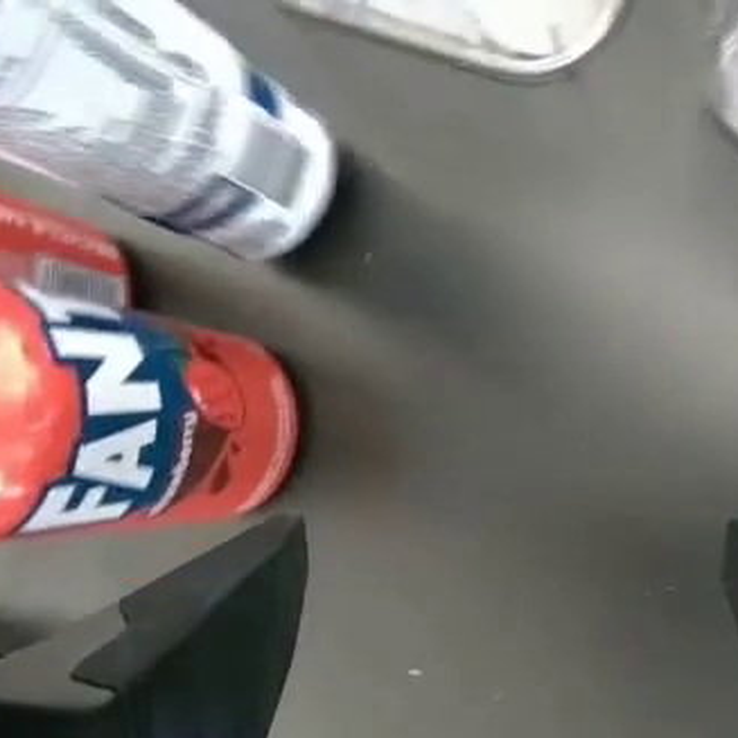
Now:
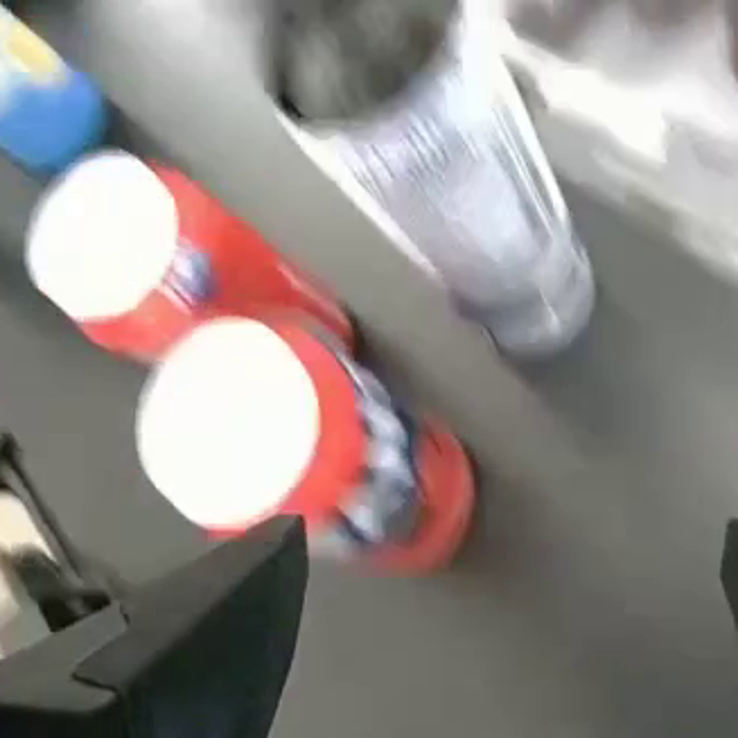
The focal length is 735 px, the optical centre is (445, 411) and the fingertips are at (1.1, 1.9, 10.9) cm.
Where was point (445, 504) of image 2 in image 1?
[258, 427]
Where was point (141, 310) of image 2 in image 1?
out of view
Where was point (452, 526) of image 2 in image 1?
[276, 450]
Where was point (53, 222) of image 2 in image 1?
out of view
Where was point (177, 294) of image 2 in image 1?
out of view
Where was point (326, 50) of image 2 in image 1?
out of view
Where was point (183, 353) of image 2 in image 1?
out of view
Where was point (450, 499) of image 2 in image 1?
[264, 421]
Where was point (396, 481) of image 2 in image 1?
[167, 420]
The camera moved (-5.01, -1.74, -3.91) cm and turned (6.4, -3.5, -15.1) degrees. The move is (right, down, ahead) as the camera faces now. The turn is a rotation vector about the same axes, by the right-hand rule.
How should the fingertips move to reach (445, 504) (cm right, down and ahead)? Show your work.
Same point in image 1: (258, 427)
Lens distortion: small
With the camera's turn undone = (258, 427) rotated by (-6.4, 3.5, 15.1) degrees = (295, 465)
Shift in x = 295 − 445 = -150 px
Pixels from centre = 295 − 445 = -150 px
Depth = (focal length × move right − pixels from centre × move ahead) / shift = (735 × (-5.01) − (-150) × (-3.91)) / (-150) = (-3682.35 − 586.5) / (-150) = -4268.85 / (-150) = 28.5 cm
Right of the camera = (x − centre x) × depth / focal length = (445 − 445) × 28.5 / 735 = 0.0 cm
Down from the camera = (y − centre y) × depth / focal length = (504 − 411) × 28.5 / 735 = 3.6 cm
From the fingertips = (right, down, depth) − fingertips = (0.0, 3.6, 28.5) − (1.1, 1.9, 10.9) = (-1.1, 1.7, 17.6) cm
Between the fingers? no
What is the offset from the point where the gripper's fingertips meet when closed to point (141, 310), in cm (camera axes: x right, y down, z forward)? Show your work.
Same point in image 1: out of view, so can't triangulate
Depth ≈ 24.0 cm
Right of the camera = (x − centre x) × depth / focal length = (141 − 445) × 24.0 / 735 = -9.9 cm
Down from the camera = (y − centre y) × depth / focal length = (310 − 411) × 24.0 / 735 = -3.3 cm
From the fingertips = (right, down, depth) − fingertips = (-9.9, -3.3, 24.0) − (1.1, 1.9, 10.9) = (-11.0, -5.2, 13.1) cm
Between the fingers? no
